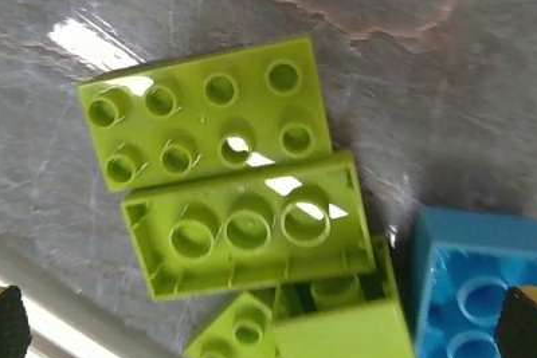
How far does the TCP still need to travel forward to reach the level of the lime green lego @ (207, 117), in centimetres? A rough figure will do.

5 centimetres

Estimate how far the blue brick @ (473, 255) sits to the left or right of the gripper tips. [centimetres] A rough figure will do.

right: 5 centimetres

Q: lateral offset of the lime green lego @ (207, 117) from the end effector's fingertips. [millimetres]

left: 14 millimetres

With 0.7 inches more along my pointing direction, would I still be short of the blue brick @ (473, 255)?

yes

